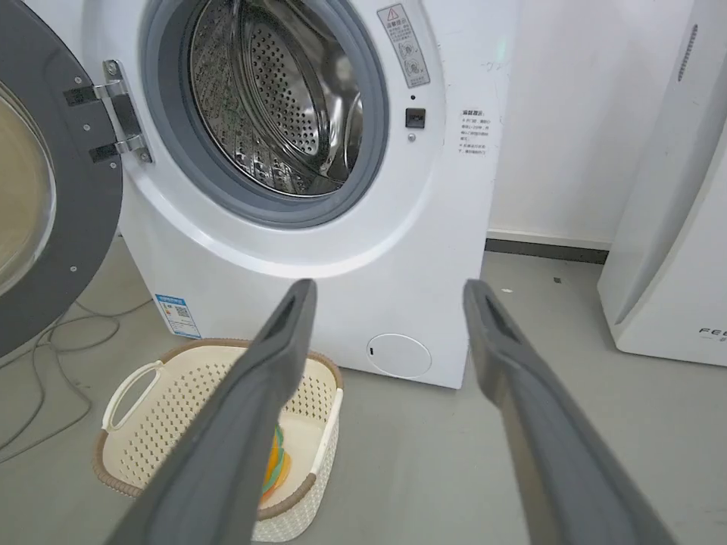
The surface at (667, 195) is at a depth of 56 centimeters.
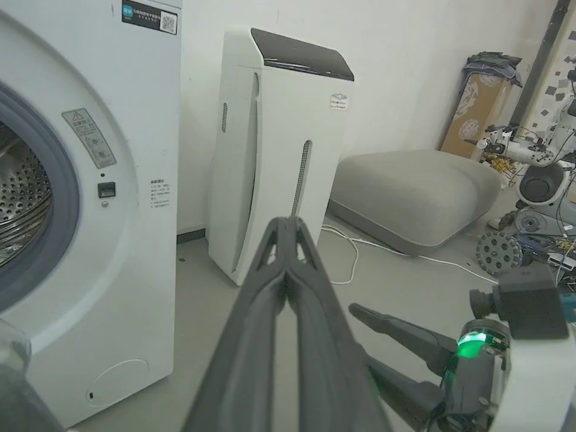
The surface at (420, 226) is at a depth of 122 centimeters.
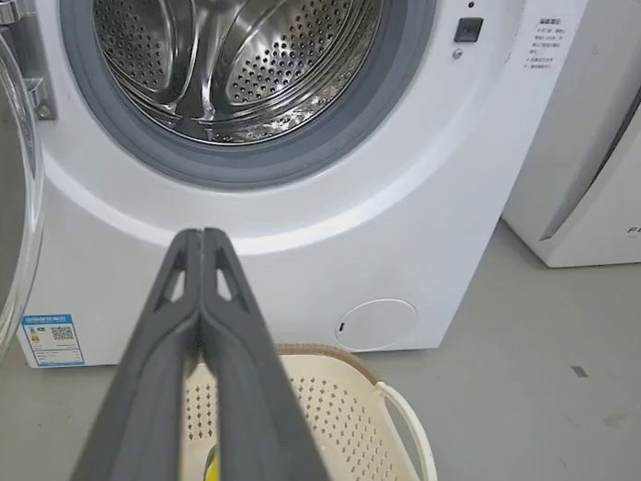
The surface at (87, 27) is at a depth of 35 centimeters.
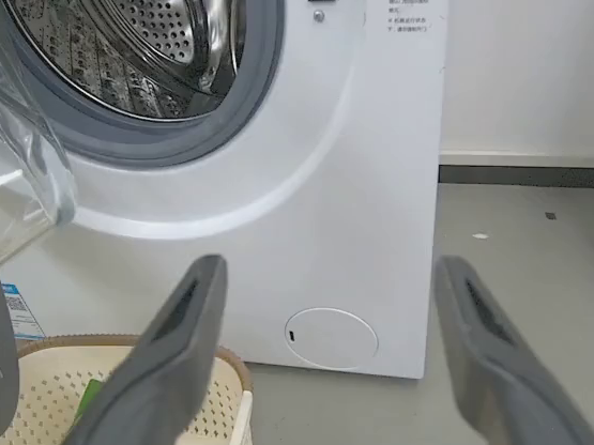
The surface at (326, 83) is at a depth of 46 centimeters.
